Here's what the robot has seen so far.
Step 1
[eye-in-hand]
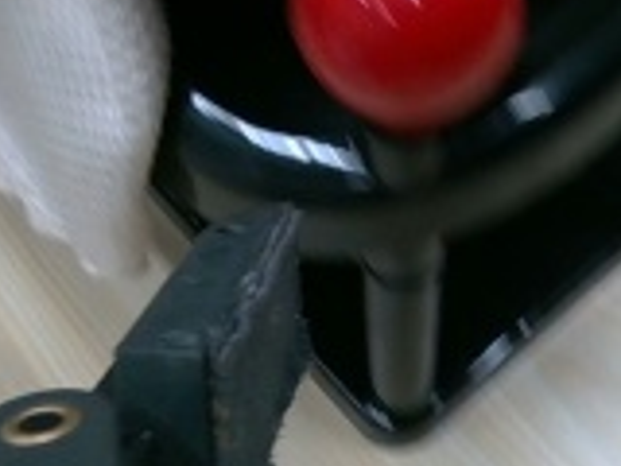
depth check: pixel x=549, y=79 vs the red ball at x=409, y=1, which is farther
pixel x=549, y=79

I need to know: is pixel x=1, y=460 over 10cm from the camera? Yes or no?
no

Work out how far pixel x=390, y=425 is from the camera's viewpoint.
approximately 22.1cm

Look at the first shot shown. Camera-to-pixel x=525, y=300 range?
approximately 23.9cm

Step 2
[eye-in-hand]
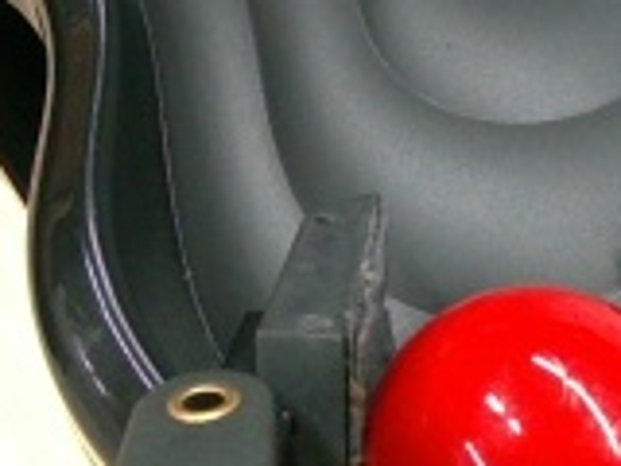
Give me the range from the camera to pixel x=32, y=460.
approximately 21.9cm

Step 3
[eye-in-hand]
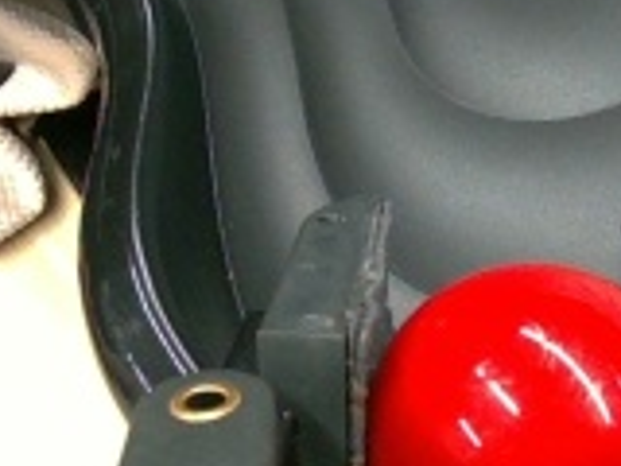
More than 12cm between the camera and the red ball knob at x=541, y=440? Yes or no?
no

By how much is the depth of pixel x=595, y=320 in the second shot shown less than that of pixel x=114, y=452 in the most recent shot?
14.7cm

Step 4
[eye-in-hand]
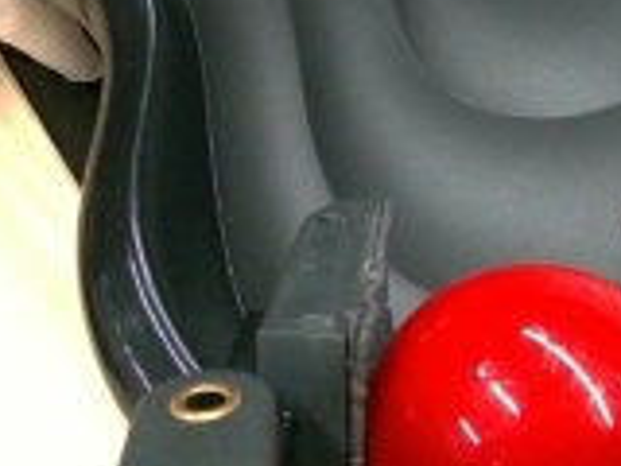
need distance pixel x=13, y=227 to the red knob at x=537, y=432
approximately 22.9cm

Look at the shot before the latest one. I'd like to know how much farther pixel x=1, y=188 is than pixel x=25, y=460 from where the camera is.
approximately 5.0cm

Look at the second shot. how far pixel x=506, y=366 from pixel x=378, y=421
approximately 1.3cm

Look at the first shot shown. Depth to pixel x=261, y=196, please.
approximately 14.8cm

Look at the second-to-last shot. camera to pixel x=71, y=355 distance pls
approximately 24.5cm

